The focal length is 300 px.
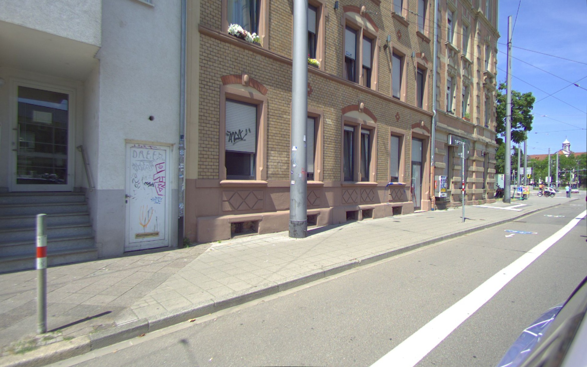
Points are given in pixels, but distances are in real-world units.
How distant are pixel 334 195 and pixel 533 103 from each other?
28.4 metres

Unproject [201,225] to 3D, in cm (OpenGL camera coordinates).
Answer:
(-193, -97, -665)

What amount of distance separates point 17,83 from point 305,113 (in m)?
6.05

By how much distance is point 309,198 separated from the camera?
9.00 metres

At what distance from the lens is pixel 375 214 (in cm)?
1128

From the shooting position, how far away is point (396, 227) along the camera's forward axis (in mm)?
9203

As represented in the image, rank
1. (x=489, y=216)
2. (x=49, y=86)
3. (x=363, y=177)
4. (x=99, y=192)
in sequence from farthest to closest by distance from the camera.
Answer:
(x=489, y=216)
(x=363, y=177)
(x=49, y=86)
(x=99, y=192)

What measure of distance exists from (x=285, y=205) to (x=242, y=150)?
6.31ft

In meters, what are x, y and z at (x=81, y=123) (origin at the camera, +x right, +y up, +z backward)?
(-4.61, 1.21, -6.73)

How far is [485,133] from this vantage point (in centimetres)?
1979

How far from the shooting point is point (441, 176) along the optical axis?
14.8 metres

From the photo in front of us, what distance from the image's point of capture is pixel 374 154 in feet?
37.4

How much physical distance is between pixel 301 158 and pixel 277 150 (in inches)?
39.3

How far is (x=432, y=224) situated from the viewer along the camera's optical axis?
395 inches

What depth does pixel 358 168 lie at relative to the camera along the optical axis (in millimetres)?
10727

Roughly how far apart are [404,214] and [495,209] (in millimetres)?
6609

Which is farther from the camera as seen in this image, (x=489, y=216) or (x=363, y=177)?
(x=489, y=216)

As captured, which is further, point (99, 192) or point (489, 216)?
point (489, 216)

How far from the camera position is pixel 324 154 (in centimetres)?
942

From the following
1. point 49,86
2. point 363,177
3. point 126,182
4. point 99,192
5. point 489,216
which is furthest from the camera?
point 489,216

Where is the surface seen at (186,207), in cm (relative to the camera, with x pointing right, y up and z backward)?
(-222, -56, -651)

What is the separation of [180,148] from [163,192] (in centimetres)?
96

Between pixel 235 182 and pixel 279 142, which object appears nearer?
pixel 235 182
